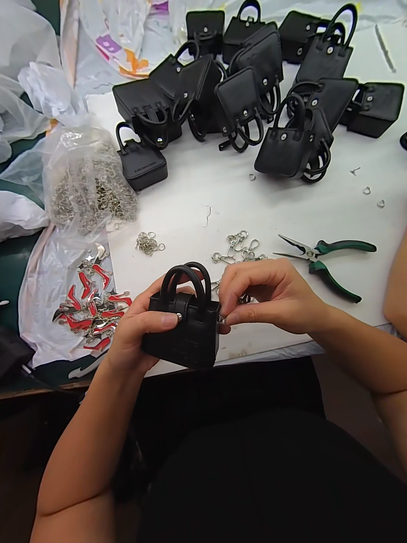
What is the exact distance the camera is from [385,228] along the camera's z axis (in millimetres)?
321

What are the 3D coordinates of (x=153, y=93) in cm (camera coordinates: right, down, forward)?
(-7.9, -28.5, 29.6)

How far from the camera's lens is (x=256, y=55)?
294mm

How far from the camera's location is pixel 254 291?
0.725ft

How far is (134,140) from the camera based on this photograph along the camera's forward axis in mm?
329

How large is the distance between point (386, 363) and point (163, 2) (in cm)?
78.5

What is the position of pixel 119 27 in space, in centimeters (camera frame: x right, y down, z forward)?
(-17.2, -49.7, 37.8)

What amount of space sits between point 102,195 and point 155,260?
15.0 centimetres

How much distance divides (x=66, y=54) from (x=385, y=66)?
2.134ft

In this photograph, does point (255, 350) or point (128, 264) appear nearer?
point (255, 350)

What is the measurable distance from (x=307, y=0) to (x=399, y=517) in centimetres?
87.7

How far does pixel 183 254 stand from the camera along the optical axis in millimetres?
332

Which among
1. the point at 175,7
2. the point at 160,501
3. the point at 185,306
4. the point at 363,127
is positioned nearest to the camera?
the point at 185,306

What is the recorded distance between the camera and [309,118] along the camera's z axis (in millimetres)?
286

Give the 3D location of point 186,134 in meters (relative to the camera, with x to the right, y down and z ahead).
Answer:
(-0.034, -0.269, 0.364)

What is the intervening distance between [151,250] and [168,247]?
0.031 m

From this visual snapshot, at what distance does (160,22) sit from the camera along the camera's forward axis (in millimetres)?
400

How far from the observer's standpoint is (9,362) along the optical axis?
0.291 metres

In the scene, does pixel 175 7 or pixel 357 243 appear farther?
pixel 175 7

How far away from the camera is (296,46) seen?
0.348 meters

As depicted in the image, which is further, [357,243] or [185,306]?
[357,243]

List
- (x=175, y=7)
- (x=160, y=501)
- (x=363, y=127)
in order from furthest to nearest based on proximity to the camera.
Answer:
1. (x=175, y=7)
2. (x=363, y=127)
3. (x=160, y=501)

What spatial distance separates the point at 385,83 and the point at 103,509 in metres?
0.750
